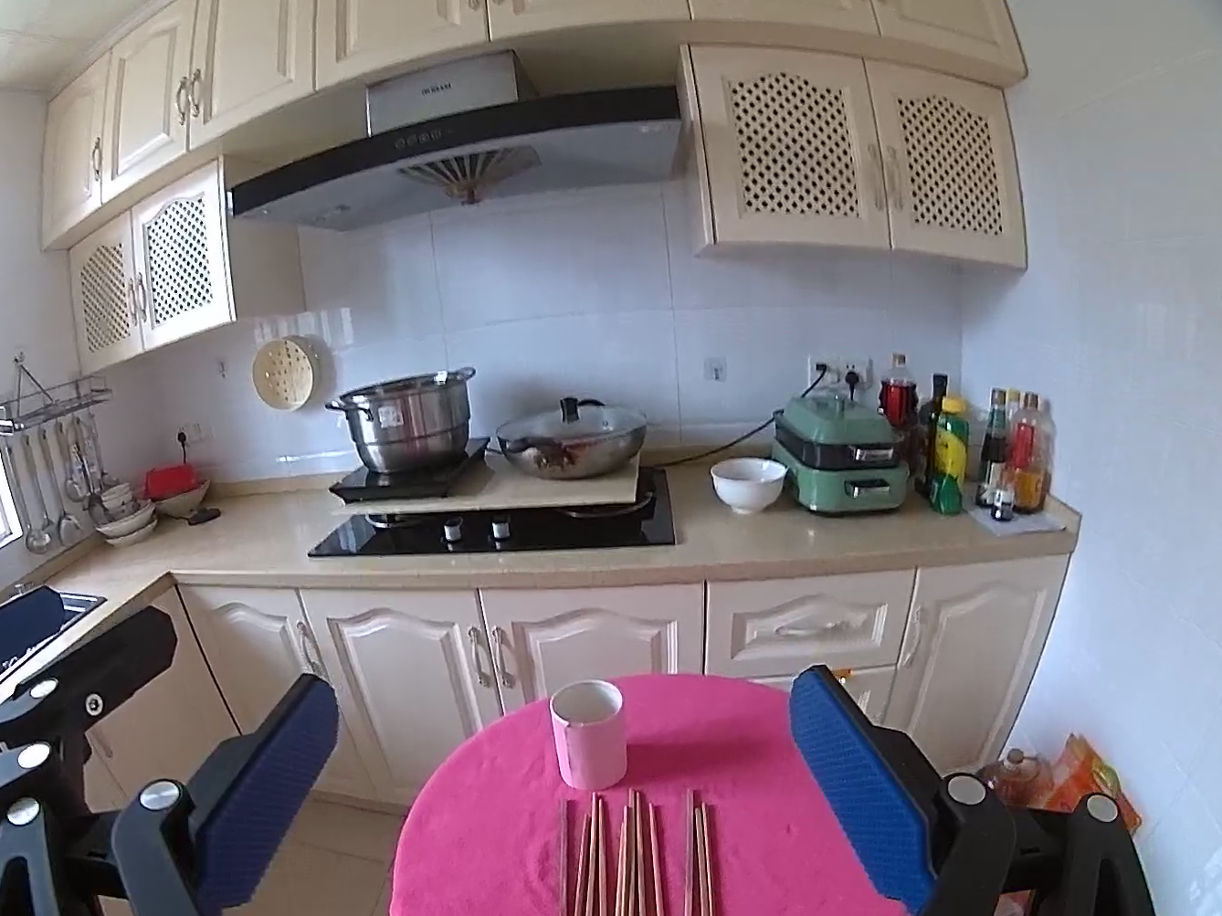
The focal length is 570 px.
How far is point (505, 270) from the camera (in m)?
1.33
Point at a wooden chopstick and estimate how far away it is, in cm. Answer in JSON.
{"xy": [659, 906], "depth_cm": 43.3}
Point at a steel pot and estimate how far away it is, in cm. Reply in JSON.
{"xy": [405, 424], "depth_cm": 112.0}
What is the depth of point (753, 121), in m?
0.85
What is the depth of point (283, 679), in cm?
119.1
